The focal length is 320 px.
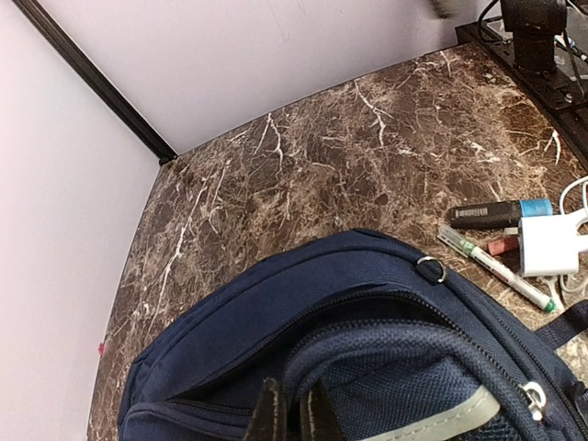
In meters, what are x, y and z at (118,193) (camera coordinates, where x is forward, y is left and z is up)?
(0.602, 0.354, 0.060)

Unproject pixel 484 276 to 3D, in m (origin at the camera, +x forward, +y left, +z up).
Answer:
(0.241, -0.178, -0.049)

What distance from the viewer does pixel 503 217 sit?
0.807ft

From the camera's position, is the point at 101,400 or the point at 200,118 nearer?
the point at 101,400

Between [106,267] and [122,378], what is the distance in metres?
0.230

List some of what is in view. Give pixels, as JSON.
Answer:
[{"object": "padded handle", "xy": [395, 344]}]

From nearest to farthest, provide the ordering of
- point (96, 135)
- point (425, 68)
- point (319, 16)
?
1. point (425, 68)
2. point (319, 16)
3. point (96, 135)

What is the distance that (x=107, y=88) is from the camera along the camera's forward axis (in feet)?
1.949

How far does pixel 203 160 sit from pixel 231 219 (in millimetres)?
208

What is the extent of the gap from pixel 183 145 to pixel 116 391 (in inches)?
23.24

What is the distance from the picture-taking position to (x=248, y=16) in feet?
1.632

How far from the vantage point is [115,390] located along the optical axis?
369 millimetres

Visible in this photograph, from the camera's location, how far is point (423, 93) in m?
0.414

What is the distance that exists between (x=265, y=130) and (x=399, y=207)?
31.5cm

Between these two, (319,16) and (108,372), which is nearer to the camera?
(108,372)

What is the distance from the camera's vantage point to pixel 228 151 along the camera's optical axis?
57.9 cm

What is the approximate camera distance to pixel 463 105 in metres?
0.362

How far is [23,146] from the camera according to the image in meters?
0.411
